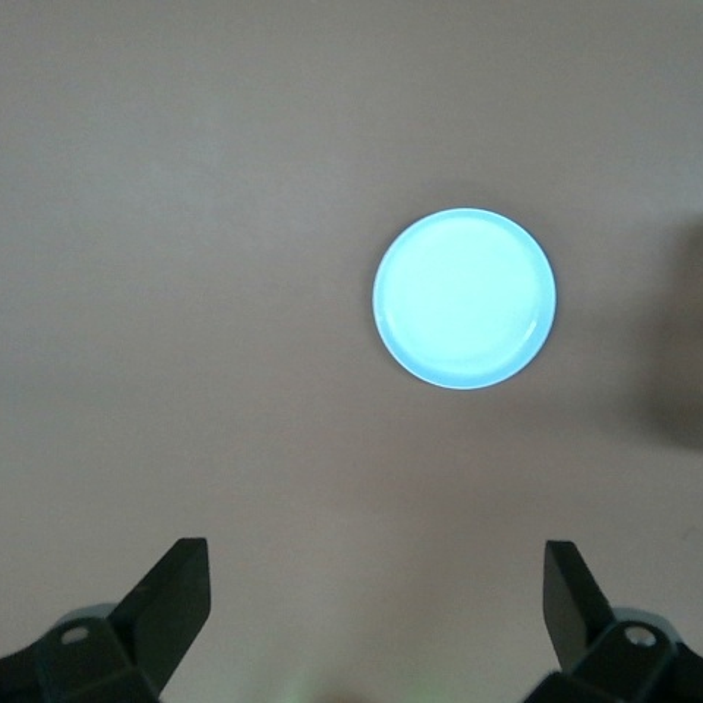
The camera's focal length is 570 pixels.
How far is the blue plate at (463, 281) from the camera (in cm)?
58.9
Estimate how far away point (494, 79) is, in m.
0.560
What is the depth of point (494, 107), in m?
0.565
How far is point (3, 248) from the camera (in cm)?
59.9
